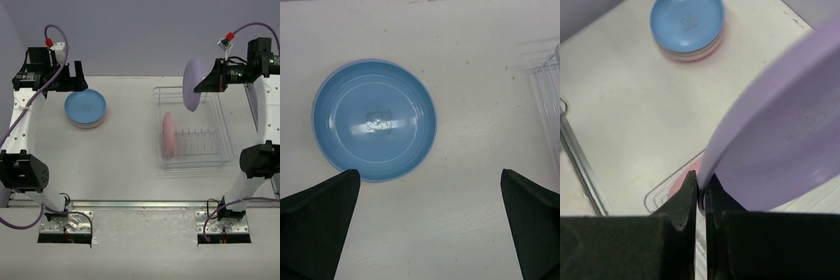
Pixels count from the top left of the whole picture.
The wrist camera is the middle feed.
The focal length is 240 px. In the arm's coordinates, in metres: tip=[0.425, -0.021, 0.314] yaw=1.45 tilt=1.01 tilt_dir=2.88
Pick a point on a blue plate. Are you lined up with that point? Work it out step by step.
Blue plate: at (374, 119)
Spot straight below the gripper: (403, 174)
Error right in the picture: about -0.052 m
Error up in the picture: about 0.098 m
Picture right, in the arm's axes = (cos(yaw), sin(yaw)) = (cos(1.45), sin(1.45)) = (0.121, 0.993)
Picture up, in the arm's axes = (-sin(yaw), cos(yaw)) = (-0.993, 0.121)
Move = error right * picture right + error up * picture up = -0.052 * (0.121, 0.993) + 0.098 * (-0.993, 0.121) = (-0.104, -0.040) m
Goal = tip + move = (0.425, -0.021) + (-0.104, -0.040) = (0.321, -0.061) m
Length of the move = sqrt((-0.104)^2 + (-0.040)^2) = 0.111 m
Lined up (within 0.02 m)? 0.111 >= 0.02, so no
